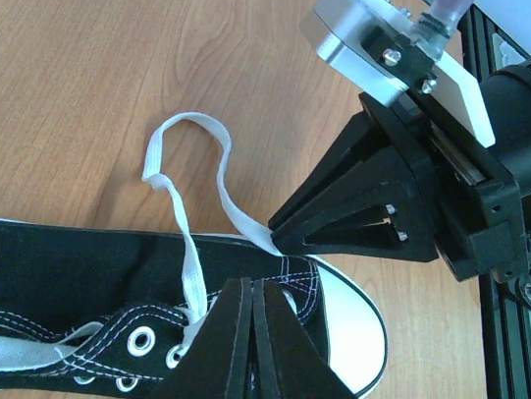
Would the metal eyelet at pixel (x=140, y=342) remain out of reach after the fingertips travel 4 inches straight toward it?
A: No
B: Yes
A
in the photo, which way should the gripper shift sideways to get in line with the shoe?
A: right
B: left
B
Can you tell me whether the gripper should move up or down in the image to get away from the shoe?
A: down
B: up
B
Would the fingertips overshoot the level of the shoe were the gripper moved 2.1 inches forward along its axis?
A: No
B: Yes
B
